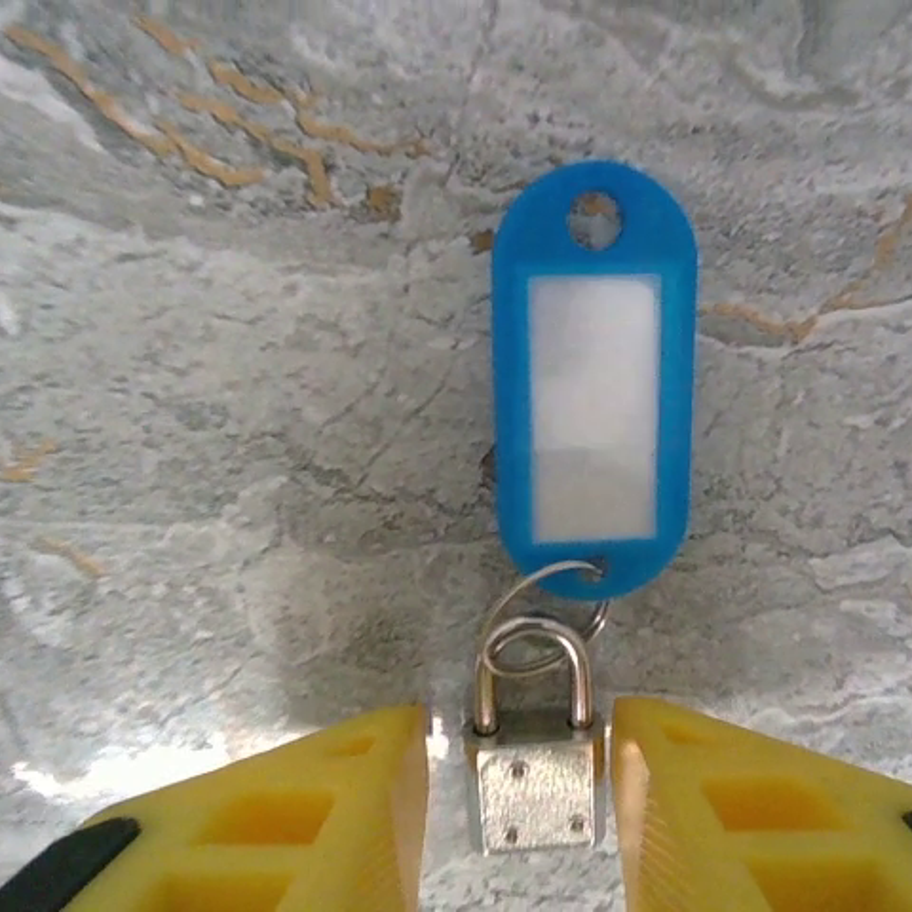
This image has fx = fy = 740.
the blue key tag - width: 0.9 inches.
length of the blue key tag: 2.0 inches.
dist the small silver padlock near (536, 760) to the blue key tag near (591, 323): 2.2 inches.
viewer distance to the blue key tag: 3.3 inches.
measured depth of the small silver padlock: 3.7 inches.
